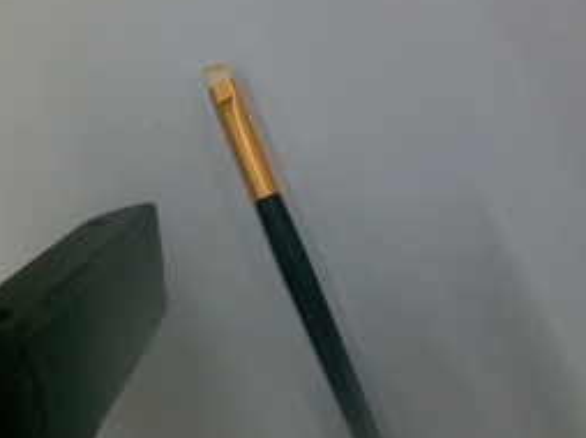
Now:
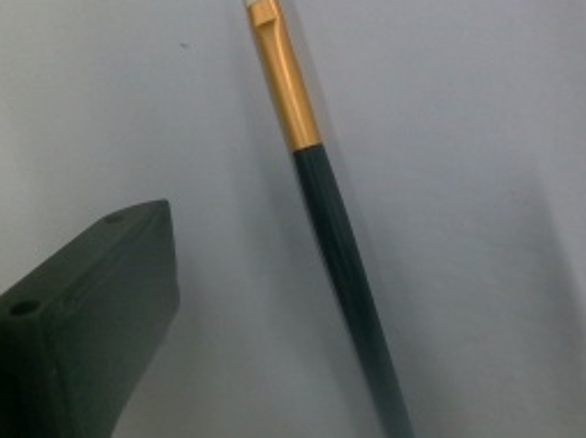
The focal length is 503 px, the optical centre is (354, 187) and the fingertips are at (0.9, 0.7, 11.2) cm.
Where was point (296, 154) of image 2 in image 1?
[258, 203]
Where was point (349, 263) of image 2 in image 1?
[311, 293]
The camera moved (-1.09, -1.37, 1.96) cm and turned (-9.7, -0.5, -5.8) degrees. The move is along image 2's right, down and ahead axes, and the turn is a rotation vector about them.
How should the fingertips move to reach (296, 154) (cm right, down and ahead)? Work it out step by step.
Match in image 1: (258, 203)
Lens distortion: small
Without the rotation = (258, 203) rotated by (9.7, 0.5, 5.8) degrees = (265, 108)
Parallax in y = 108 - 154 = -46 px
Pixels from centre = 108 - 187 = -79 px
Depth = (focal length * move down - pixels from centre * move ahead) / parallax = (503 * (-1.37) - (-79) * 1.96) / (-46) = (-689.11 - (-154.84)) / (-46) = -534.27 / (-46) = 11.6 cm
Right of the camera = (x - centre x) * depth / focal length = (296 - 354) * 11.6 / 503 = -1.3 cm
Down from the camera = (y - centre y) * depth / focal length = (154 - 187) * 11.6 / 503 = -0.8 cm
From the fingertips = (right, down, depth) - fingertips = (-1.3, -0.8, 11.6) - (0.9, 0.7, 11.2) = (-2.2, -1.5, 0.4) cm
Between the fingers? maybe
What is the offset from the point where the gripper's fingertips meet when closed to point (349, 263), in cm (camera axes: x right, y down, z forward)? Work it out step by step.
Match in image 1: (311, 293)
Lens distortion: small
Without the rotation = (311, 293) rotated by (9.7, 0.5, 5.8) degrees = (310, 202)
Parallax in y = 202 - 263 = -61 px
Pixels from centre = 202 - 187 = 15 px
Depth = (focal length * move down - pixels from centre * move ahead) / parallax = (503 * (-1.37) - 15 * 1.96) / (-61) = (-689.11 - 29.4) / (-61) = -718.51 / (-61) = 11.8 cm
Right of the camera = (x - centre x) * depth / focal length = (349 - 354) * 11.8 / 503 = -0.1 cm
Down from the camera = (y - centre y) * depth / focal length = (263 - 187) * 11.8 / 503 = 1.8 cm
From the fingertips = (right, down, depth) - fingertips = (-0.1, 1.8, 11.8) - (0.9, 0.7, 11.2) = (-1.0, 1.1, 0.6) cm
Between the fingers? maybe
